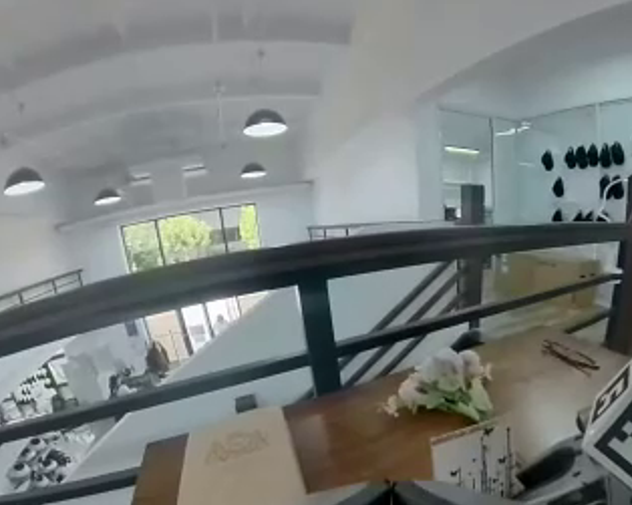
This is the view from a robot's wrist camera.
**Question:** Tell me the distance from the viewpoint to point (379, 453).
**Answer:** Approximately 0.36 m.

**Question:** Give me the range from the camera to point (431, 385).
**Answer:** Depth: 0.44 m.

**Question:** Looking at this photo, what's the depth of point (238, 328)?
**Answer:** It's 1.99 m away.

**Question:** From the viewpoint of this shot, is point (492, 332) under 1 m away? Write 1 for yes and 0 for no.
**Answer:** 0

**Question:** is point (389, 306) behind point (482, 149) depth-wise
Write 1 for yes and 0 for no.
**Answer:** 0

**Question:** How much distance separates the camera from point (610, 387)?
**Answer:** Point (610, 387) sits about 0.17 m away.

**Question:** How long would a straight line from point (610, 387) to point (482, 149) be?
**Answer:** Best guess: 4.33 m.

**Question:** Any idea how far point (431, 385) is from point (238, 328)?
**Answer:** Roughly 1.73 m in a straight line.

